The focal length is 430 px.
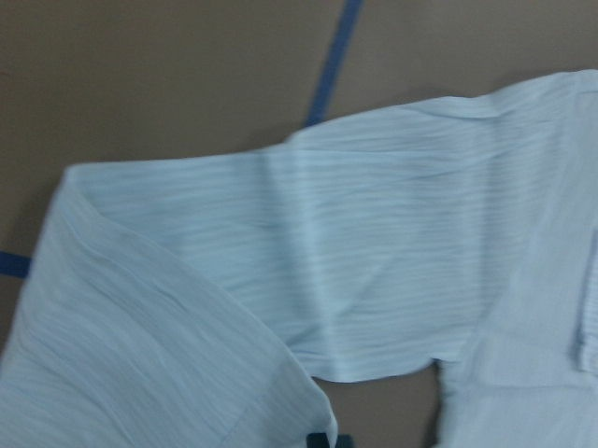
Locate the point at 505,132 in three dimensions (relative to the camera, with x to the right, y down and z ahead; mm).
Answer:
(136, -62, 286)

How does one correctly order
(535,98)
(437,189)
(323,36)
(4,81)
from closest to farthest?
(4,81), (323,36), (437,189), (535,98)

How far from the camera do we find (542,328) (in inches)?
12.13

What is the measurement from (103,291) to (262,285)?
7.6cm

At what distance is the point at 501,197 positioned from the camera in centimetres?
28.8

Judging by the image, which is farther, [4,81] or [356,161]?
[356,161]

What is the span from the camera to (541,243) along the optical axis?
0.997ft

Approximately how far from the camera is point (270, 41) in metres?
0.226

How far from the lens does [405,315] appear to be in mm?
261

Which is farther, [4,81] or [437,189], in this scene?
[437,189]

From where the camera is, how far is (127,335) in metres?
0.191

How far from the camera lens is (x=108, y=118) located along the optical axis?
0.201 meters

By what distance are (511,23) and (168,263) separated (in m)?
0.262

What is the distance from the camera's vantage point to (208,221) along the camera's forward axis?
21.5 cm

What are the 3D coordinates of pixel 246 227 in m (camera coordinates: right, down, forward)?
(-0.027, 0.000, 0.222)

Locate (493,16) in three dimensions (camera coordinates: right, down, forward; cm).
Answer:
(12.4, -13.5, 27.7)

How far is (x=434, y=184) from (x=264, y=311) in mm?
129

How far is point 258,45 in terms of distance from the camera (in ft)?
0.733

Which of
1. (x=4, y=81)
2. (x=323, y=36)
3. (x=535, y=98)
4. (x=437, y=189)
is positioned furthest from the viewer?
(x=535, y=98)

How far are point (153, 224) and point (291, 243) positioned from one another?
2.72 inches

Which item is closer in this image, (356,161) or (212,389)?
(212,389)

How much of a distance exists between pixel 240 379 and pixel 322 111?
144 mm

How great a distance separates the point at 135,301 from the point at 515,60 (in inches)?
10.79
